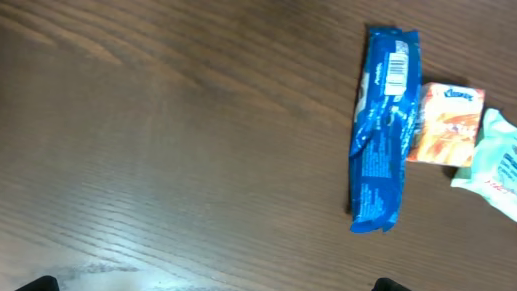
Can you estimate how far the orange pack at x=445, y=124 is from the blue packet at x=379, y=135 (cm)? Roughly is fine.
6 cm.

